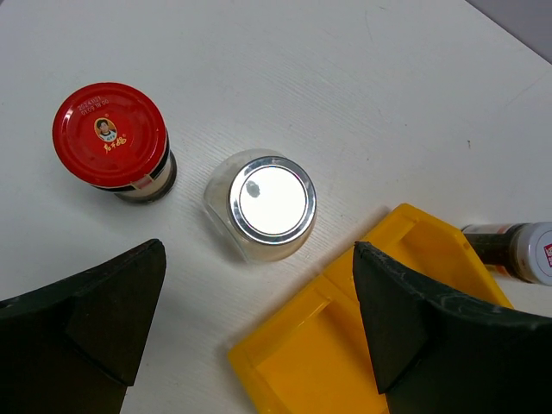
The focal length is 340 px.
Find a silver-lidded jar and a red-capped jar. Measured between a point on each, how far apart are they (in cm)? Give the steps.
Silver-lidded jar: pixel (260, 196), depth ≈ 25.4 cm
Red-capped jar: pixel (109, 135), depth ≈ 20.5 cm
Gap in the image plane ≈ 9.7 cm
Depth gap = 25.4 − 20.5 = 4.9 cm
Straight-line distance = √(gap in the image plane² + depth gap²) = √(9.7² + 4.9²) = 10.9 cm
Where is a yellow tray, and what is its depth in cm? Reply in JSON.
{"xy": [305, 362], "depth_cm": 35.1}
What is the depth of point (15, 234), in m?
0.31
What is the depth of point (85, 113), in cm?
20.3
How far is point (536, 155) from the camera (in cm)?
43.9
